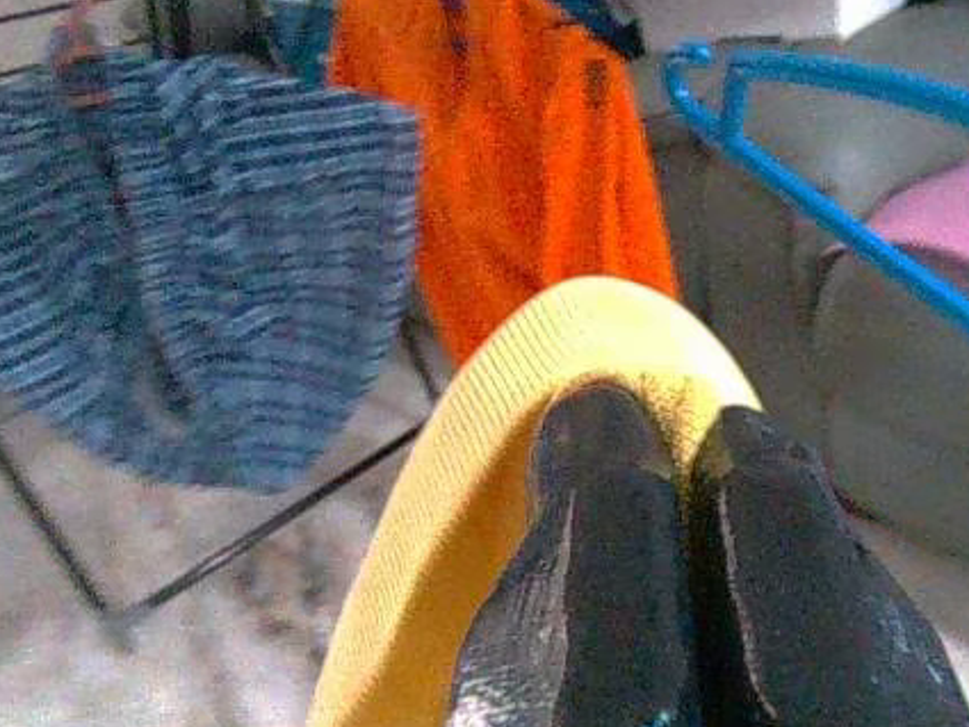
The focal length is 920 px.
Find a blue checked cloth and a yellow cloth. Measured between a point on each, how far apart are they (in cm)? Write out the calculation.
Blue checked cloth: at (169, 265), depth ~ 65.5 cm
Yellow cloth: at (452, 523), depth ~ 11.1 cm
Difference across the image ~ 30.7 cm
Depth difference = 65.5 - 11.1 = 54.4 cm
Total distance = sqrt(difference across the image**2 + depth difference**2) = sqrt(30.7**2 + 54.4**2) = 62.5 cm
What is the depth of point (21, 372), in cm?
67.3
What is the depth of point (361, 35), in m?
0.897
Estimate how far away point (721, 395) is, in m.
0.096
